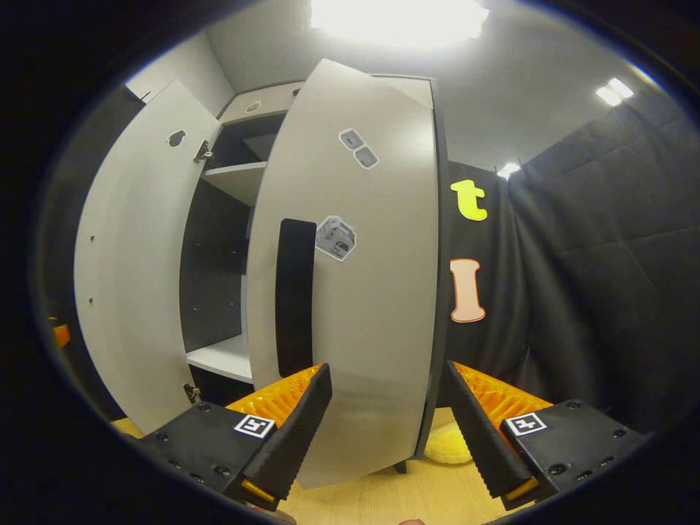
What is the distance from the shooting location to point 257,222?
0.988 ft

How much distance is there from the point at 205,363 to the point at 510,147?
75.20 inches

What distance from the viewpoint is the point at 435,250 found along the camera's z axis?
1.074ft

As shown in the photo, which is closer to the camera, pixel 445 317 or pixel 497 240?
pixel 445 317

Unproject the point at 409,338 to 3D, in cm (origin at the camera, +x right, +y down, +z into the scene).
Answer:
(8.3, 12.5, 31.2)

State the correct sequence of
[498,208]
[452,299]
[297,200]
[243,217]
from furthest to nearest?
[498,208], [452,299], [243,217], [297,200]

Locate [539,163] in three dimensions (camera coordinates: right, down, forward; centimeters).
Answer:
(87.1, -55.5, 74.4)

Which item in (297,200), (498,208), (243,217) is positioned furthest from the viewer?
(498,208)

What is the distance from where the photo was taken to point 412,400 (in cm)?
30.3

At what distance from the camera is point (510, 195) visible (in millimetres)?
993

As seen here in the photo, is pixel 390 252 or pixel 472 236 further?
pixel 472 236

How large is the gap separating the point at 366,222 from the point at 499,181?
3.821 feet

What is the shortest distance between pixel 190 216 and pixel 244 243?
0.958ft

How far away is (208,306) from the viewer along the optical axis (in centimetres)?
54.2

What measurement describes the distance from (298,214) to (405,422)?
0.409 m

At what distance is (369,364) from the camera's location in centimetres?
30.3

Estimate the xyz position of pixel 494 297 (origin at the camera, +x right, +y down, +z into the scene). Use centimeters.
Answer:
(62.1, 17.1, 86.1)

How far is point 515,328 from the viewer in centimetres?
79.5

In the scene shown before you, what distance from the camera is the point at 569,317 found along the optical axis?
1.861ft

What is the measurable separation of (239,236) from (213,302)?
10.05 inches

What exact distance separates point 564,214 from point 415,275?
84.5 cm

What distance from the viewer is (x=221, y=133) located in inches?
18.54

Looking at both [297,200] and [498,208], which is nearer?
[297,200]
